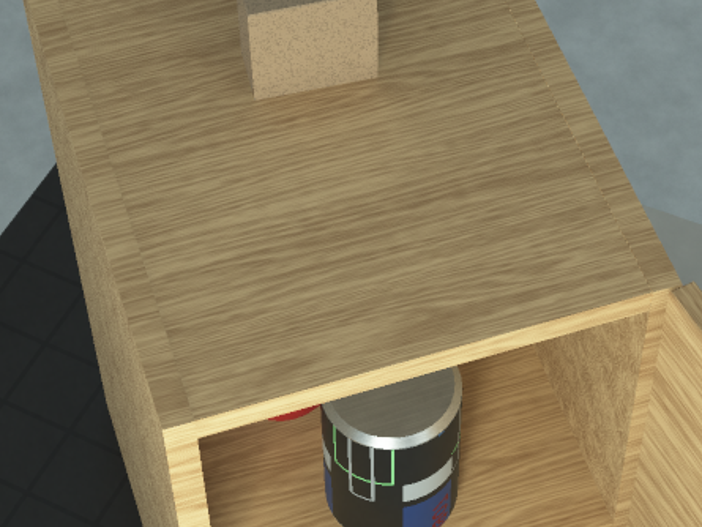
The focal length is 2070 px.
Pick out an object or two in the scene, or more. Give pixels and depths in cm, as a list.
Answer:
- can (395, 458): 106.1 cm
- box (308, 22): 100.5 cm

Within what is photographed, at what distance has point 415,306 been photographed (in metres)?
0.97

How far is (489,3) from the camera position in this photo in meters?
1.08

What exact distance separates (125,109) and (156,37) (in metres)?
0.05

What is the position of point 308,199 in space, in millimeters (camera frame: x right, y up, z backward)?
(-21, 31, -1005)

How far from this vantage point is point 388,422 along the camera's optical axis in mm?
1058

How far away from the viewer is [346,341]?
37.62 inches

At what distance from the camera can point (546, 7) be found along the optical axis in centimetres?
293.3

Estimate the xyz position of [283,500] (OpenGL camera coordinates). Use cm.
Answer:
(-3.8, -13.2, -115.8)

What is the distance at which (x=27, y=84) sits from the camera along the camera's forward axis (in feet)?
9.40

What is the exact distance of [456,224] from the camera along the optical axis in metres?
0.99

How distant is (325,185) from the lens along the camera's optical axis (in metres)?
1.01
